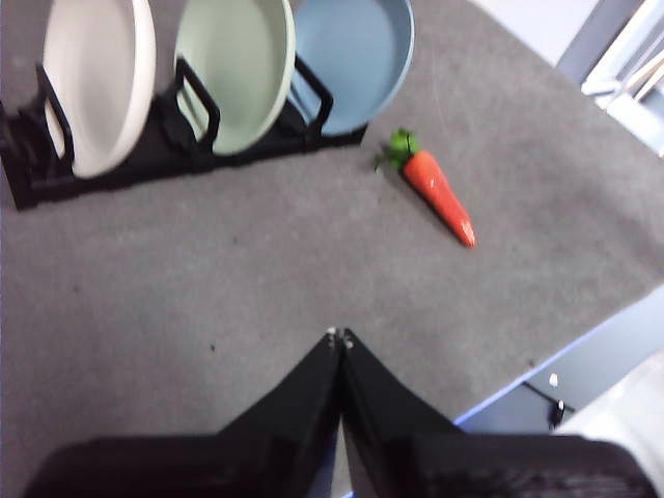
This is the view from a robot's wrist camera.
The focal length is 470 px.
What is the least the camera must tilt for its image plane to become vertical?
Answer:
48°
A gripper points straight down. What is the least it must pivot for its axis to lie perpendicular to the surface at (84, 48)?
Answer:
65°
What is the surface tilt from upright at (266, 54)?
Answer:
19°
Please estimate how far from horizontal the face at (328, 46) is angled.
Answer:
58°
